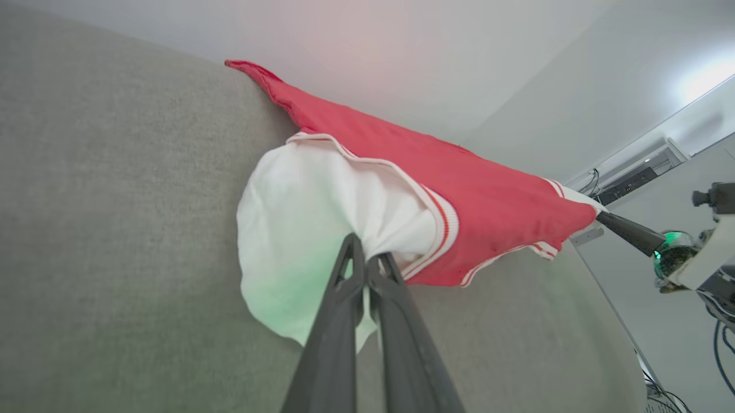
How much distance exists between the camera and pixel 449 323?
0.742ft

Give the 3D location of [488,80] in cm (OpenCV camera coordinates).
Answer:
(23.8, -23.3, 54.4)

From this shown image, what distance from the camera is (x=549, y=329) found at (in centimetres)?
29.0

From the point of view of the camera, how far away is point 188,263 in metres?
0.15

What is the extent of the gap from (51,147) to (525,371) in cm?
37.7

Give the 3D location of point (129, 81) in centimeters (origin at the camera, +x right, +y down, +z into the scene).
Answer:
(-18.0, -9.1, 20.7)

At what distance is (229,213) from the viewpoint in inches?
7.23

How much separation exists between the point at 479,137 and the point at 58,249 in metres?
0.72

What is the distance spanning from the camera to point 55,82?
0.18 metres

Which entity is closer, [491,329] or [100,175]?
[100,175]

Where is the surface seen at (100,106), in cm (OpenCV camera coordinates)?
(-18.0, -6.3, 18.3)

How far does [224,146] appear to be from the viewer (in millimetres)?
213

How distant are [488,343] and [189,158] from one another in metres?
0.28

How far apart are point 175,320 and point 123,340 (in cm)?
2.1

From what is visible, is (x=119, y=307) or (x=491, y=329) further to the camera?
(x=491, y=329)

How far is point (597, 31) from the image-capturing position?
518 mm

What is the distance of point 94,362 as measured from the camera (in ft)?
0.37

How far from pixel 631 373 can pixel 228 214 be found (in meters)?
0.51

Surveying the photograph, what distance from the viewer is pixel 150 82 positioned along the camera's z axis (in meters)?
0.22

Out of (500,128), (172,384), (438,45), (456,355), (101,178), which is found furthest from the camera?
(500,128)

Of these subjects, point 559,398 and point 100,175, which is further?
point 559,398

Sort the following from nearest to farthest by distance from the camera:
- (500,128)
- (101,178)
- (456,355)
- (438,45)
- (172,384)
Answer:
(172,384) < (101,178) < (456,355) < (438,45) < (500,128)

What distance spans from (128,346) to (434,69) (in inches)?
20.53
